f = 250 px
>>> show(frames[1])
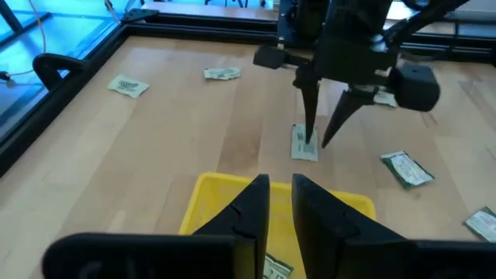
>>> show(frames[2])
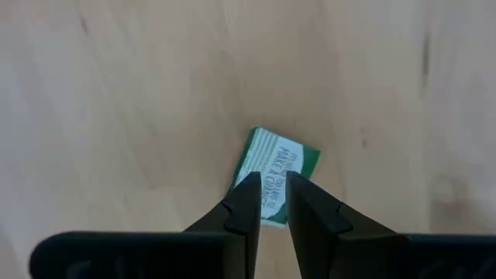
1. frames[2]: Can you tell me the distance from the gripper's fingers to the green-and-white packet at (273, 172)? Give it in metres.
0.015 meters
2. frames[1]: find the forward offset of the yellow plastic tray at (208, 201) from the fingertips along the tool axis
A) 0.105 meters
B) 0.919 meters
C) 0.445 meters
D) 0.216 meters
A) 0.105 meters
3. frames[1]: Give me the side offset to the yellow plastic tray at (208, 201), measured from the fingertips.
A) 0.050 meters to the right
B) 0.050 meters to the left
B) 0.050 meters to the left
